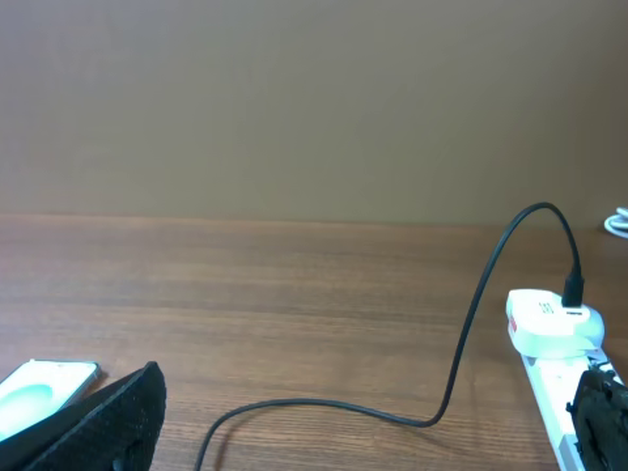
Query: How far away from the viewer does the phone sit in cm? Round it. Tell me briefly.
Result: Approximately 33 cm.
Query: How big is the sideways gap from the hand to the phone, and which way in cm? Round it. Tell me briefly.
Result: 26 cm to the left, approximately.
